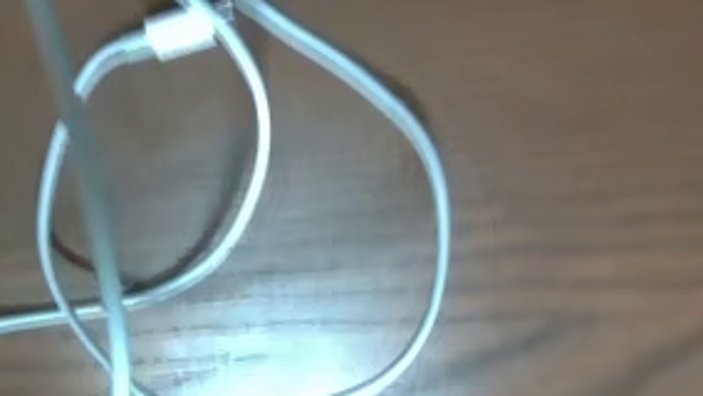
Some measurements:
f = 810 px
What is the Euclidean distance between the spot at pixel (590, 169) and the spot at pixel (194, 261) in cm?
It comes to 11.6 centimeters.

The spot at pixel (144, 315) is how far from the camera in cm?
Somewhere near 23.4 centimeters.

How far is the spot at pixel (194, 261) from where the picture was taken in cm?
The camera is 23.2 centimeters from the spot at pixel (194, 261).

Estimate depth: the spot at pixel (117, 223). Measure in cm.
22.6 centimeters.

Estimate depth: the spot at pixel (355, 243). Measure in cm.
It's roughly 23.9 centimeters from the lens.

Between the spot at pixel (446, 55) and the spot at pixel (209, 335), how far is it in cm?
About 10.5 centimeters apart.

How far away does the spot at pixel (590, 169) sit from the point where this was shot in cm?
The camera is 24.4 centimeters from the spot at pixel (590, 169).

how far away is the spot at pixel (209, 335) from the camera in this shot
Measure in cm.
It's about 23.9 centimeters away.

